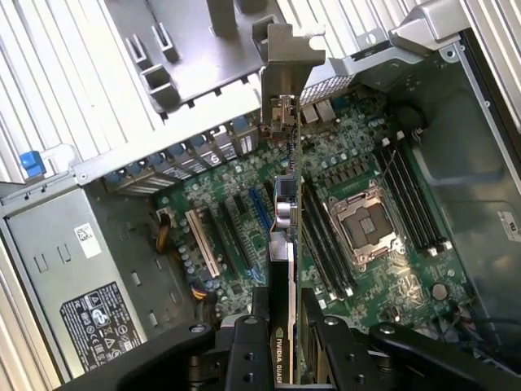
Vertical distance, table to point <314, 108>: 47 mm
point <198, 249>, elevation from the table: 16 mm
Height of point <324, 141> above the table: 18 mm
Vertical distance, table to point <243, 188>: 16 mm
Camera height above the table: 418 mm
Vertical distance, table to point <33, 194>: 163 mm
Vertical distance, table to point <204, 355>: 314 mm
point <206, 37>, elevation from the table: 0 mm
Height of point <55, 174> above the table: 161 mm
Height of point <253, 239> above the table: 15 mm
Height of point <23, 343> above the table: 0 mm
